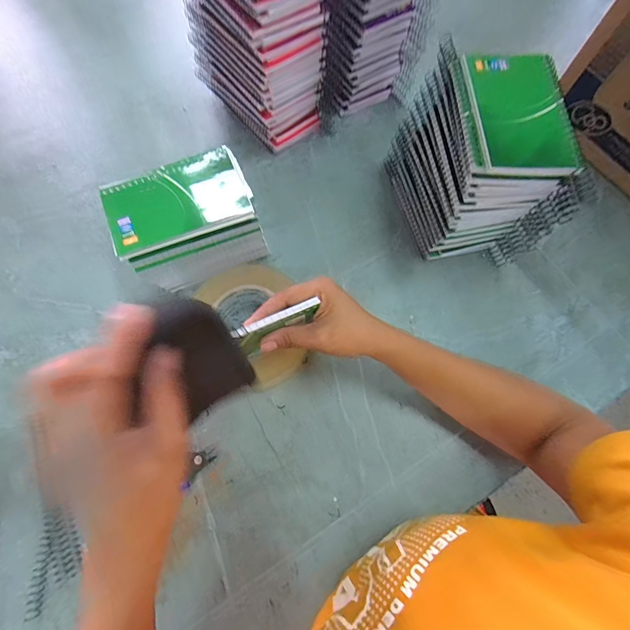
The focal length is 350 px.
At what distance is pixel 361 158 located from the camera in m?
0.509

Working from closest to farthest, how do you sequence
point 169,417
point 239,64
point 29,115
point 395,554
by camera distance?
point 169,417 < point 395,554 < point 239,64 < point 29,115

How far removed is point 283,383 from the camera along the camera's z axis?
39.2 centimetres

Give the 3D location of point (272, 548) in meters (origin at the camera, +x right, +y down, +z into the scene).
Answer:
(-0.041, 0.229, 0.343)

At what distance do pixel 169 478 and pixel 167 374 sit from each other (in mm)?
57

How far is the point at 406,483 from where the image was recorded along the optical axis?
14.28 inches

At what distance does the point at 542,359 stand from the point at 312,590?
1.160ft

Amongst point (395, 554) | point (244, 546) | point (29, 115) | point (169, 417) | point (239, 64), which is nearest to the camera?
point (169, 417)

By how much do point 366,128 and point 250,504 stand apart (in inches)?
20.66

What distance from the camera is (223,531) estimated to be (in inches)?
13.61

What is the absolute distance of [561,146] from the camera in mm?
296

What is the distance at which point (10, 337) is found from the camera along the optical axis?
408 millimetres

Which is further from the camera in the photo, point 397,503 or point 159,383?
point 397,503

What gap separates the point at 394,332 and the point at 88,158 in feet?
1.624

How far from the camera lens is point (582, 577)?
0.601ft

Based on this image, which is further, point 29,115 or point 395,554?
point 29,115

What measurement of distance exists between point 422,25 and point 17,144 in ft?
1.919

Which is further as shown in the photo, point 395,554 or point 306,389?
point 306,389

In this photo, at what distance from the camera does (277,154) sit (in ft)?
1.634

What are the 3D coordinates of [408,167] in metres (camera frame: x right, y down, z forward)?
(0.116, -0.182, 0.432)

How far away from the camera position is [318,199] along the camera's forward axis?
1.588 feet

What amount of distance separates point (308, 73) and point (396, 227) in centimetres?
21.6

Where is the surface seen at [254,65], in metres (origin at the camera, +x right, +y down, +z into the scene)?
(-0.067, -0.276, 0.386)
